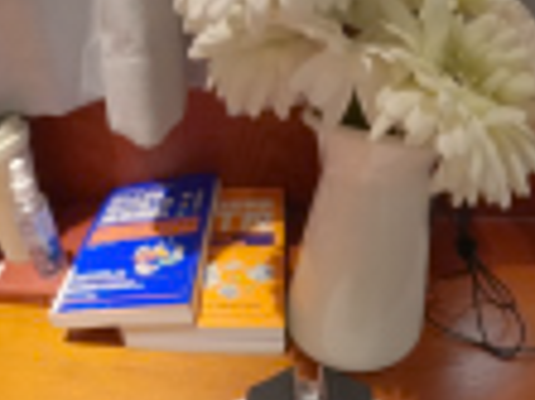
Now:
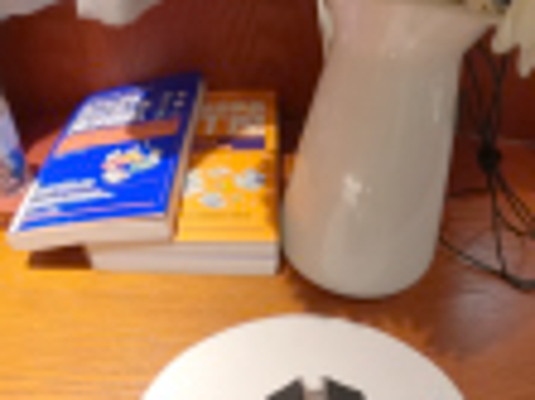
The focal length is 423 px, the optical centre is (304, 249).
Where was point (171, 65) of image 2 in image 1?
[189, 163]
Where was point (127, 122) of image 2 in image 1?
[153, 219]
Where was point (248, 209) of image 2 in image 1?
[259, 299]
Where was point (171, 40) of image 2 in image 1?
[188, 143]
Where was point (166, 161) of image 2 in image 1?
[188, 257]
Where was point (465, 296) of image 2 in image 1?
[448, 367]
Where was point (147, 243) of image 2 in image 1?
[173, 327]
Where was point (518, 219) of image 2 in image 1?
[496, 294]
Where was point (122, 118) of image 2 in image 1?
[148, 213]
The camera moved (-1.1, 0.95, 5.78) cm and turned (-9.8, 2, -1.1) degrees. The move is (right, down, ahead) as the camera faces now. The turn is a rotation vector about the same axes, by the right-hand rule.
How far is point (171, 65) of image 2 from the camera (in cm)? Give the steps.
Same point in image 1: (189, 163)
Lens distortion: too large to triangulate
Estimated depth ≈ 40.5 cm
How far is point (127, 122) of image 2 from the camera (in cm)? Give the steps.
Same point in image 1: (153, 219)
Lens distortion: too large to triangulate
Estimated depth ≈ 35.9 cm
